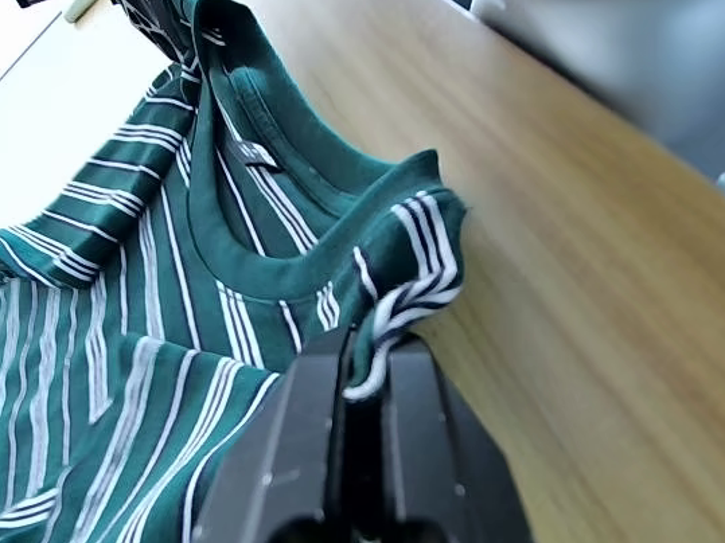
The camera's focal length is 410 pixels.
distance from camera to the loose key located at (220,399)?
No loose key in view, so I can't say.
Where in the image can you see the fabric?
(379,328)
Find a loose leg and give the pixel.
I can't spot any loose leg.
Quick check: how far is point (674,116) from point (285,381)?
It's about 0.119 m.
